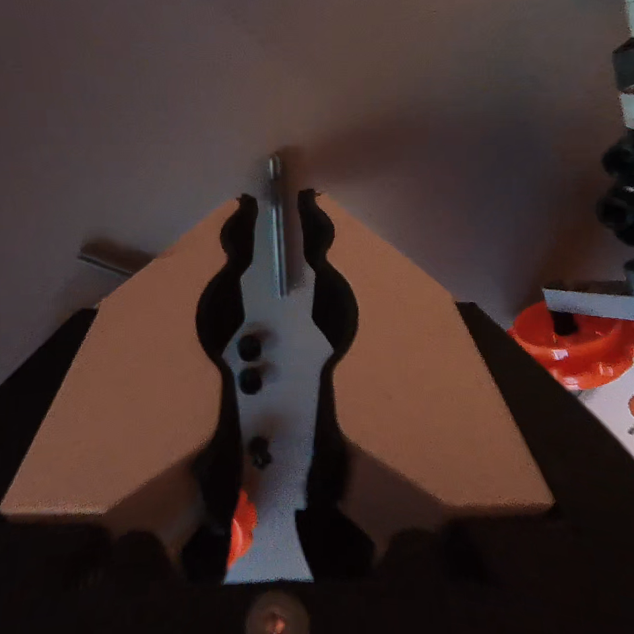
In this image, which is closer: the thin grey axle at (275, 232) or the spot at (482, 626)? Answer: the spot at (482, 626)
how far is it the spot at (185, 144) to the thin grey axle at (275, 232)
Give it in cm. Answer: roughly 3.6 cm
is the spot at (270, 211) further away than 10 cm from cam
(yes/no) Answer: yes
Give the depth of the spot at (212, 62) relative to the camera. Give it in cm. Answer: roughly 13.8 cm
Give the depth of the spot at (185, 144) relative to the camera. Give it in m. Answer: roughly 0.145 m
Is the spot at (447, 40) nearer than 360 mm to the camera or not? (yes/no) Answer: yes
